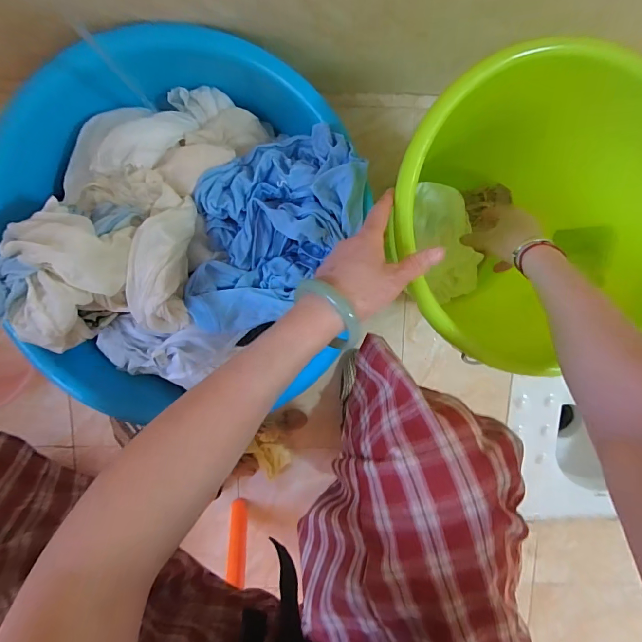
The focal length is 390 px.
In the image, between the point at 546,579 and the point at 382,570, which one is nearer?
the point at 382,570

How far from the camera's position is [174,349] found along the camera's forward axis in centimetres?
47.8

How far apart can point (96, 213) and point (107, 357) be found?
21.0cm

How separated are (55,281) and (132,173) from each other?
155mm

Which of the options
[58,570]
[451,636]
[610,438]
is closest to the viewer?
[58,570]

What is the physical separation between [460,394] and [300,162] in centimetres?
48.9

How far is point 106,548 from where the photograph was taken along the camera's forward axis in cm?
21.1

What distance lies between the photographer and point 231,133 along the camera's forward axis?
0.522m

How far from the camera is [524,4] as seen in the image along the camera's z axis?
0.424m

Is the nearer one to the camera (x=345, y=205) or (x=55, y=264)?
(x=55, y=264)

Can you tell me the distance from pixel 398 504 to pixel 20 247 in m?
0.432

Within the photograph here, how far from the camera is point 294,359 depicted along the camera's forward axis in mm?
277

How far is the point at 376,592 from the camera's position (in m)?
0.274

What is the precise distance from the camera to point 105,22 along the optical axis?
0.444 metres

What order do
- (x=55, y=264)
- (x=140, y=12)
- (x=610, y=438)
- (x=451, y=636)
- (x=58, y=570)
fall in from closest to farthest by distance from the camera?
(x=58, y=570) < (x=451, y=636) < (x=610, y=438) < (x=55, y=264) < (x=140, y=12)

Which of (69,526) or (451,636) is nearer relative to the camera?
(69,526)

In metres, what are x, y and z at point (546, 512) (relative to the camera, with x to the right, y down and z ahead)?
(0.439, 0.373, 0.747)

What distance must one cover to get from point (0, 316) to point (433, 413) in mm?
446

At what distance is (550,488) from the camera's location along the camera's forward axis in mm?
743

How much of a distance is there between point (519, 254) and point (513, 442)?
0.239 meters

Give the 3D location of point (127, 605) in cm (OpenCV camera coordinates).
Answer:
(-10.7, 15.8, 21.4)

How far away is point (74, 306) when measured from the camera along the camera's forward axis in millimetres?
427

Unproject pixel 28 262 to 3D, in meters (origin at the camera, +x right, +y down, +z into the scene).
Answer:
(-0.304, -0.061, 0.407)
